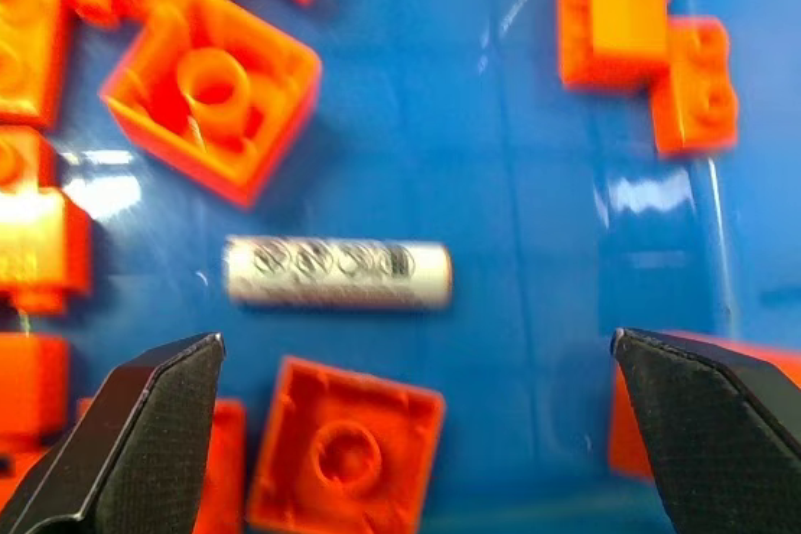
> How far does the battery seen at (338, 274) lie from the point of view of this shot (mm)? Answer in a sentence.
The z-distance from the camera to the battery seen at (338, 274) is 126 millimetres.
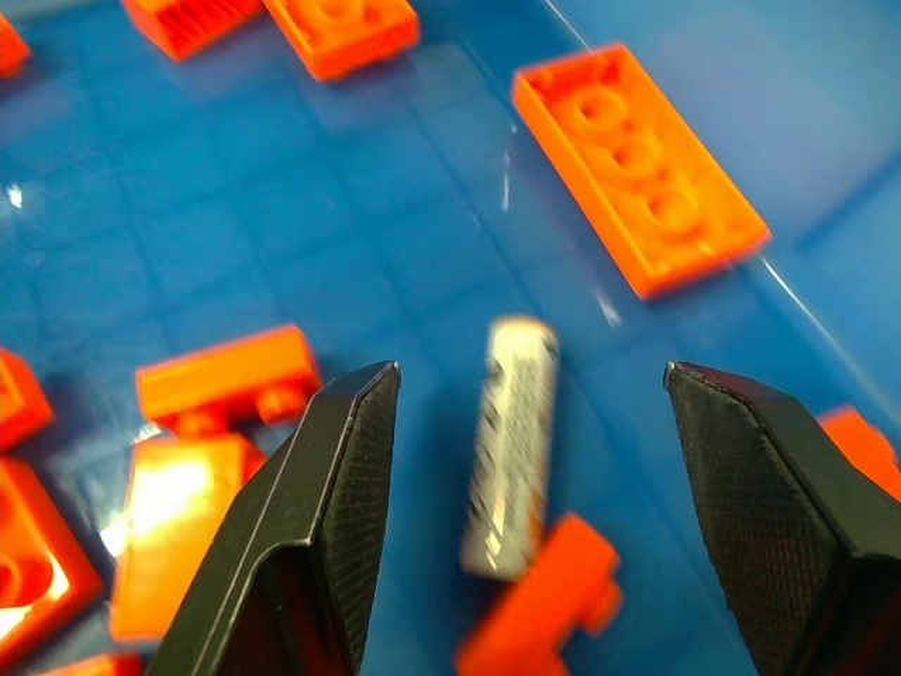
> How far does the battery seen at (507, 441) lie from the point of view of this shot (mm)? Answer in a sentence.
The z-distance from the camera to the battery seen at (507, 441) is 106 millimetres.
